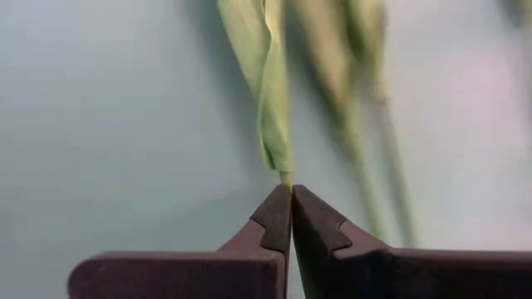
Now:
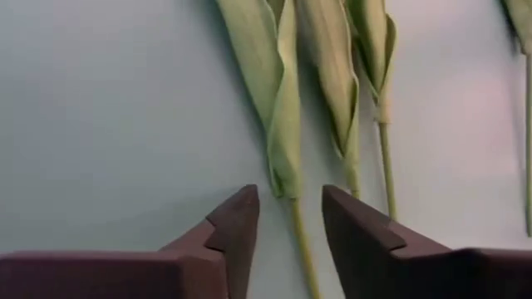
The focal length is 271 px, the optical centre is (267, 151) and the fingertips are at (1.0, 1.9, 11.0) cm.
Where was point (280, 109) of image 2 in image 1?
[268, 79]
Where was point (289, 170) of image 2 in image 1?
[279, 141]
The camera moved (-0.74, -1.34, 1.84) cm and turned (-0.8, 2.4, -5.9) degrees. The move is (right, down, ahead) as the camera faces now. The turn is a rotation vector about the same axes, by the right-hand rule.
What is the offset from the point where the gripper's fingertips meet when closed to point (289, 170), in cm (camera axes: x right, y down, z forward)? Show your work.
Match in image 1: (279, 141)
Lens distortion: small
Corrected for the turn = (279, 141) rotated by (0.8, -2.4, 5.9) degrees = (269, 138)
Disparity in y = 138 - 170 = -32 px
Pixels from centre = 138 - 151 = -13 px
Depth = (focal length × move down - pixels from centre × move ahead) / disparity = (271 × (-1.34) - (-13) × 1.84) / (-32) = (-363.14 - (-23.92)) / (-32) = -339.22 / (-32) = 10.6 cm
Right of the camera = (x - centre x) × depth / focal length = (289 - 267) × 10.6 / 271 = 0.9 cm
Down from the camera = (y - centre y) × depth / focal length = (170 - 151) × 10.6 / 271 = 0.7 cm
Offset = (right, down, depth) - fingertips = (0.9, 0.7, 10.6) - (1.0, 1.9, 11.0) = (-0.1, -1.2, -0.4) cm
Between the fingers? maybe
